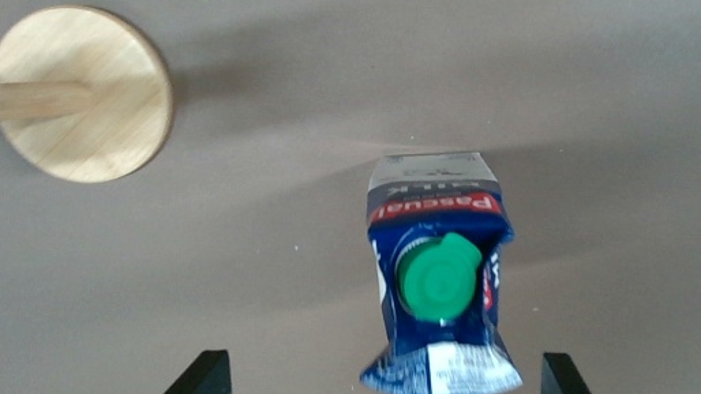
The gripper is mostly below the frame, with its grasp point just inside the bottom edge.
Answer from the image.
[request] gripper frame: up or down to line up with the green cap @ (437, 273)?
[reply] Up.
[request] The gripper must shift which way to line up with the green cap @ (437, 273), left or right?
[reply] Right.
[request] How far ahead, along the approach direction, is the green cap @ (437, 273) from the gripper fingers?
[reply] 1.6 inches.
